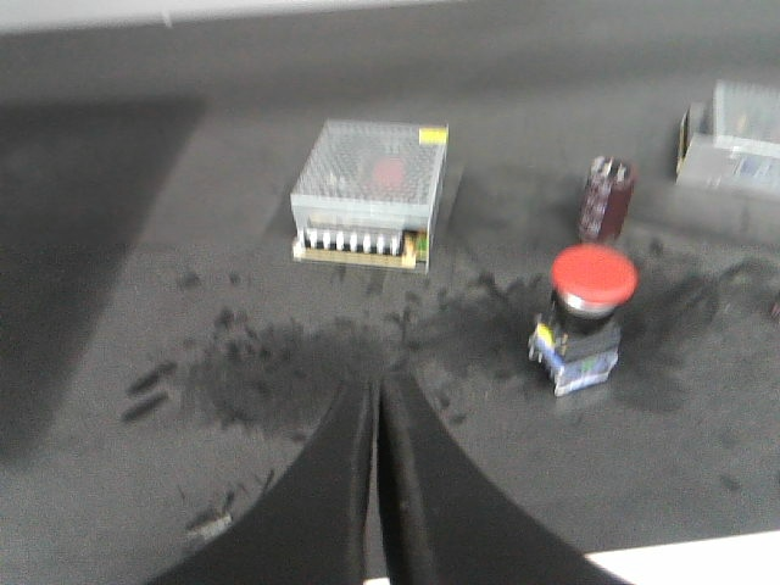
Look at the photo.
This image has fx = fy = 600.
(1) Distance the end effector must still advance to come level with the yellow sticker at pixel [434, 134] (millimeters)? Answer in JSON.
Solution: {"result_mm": 372}
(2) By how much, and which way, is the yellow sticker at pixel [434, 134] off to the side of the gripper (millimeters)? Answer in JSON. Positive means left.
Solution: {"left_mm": -50}
